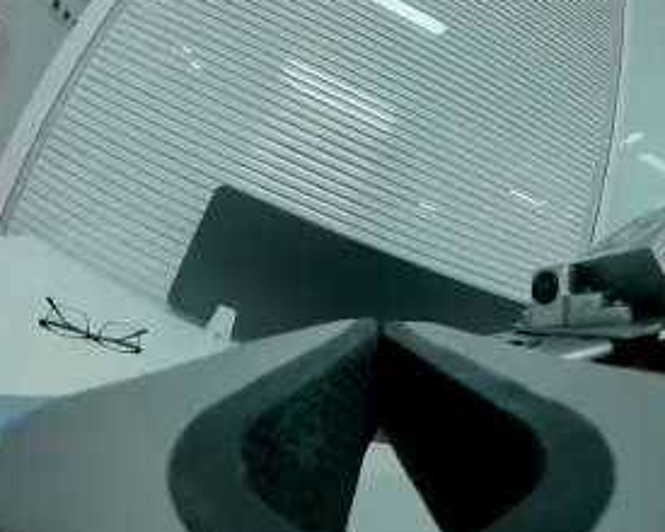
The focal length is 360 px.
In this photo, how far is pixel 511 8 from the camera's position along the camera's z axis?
0.694m

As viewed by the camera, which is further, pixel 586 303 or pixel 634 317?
pixel 586 303

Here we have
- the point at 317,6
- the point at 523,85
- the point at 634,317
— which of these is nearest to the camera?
the point at 634,317

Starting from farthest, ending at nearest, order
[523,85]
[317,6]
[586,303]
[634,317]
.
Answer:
[523,85]
[317,6]
[586,303]
[634,317]

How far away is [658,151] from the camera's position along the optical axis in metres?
0.834

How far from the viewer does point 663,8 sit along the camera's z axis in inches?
30.69

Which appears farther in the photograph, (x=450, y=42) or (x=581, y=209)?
(x=581, y=209)

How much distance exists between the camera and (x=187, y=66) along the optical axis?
625 millimetres

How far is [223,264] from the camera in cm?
64.1

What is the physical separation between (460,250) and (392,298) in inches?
7.67

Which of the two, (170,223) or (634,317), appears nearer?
(634,317)

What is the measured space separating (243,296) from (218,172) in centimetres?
23.2

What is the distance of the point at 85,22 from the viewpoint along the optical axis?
0.550 metres

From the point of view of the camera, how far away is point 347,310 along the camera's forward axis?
688mm

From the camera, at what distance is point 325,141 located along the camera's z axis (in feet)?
2.254

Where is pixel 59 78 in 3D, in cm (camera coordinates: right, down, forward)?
(-54.7, -31.6, 56.3)

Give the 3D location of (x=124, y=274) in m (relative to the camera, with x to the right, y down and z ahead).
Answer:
(-0.390, 0.034, 0.673)

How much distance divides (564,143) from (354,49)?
0.583 m

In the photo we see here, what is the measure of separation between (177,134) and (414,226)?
0.506 m

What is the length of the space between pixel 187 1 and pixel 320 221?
0.540m

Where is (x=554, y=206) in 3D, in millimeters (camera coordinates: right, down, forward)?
(538, -116, 790)

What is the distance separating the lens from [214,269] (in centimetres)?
64.0

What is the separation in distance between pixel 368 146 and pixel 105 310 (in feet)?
1.801
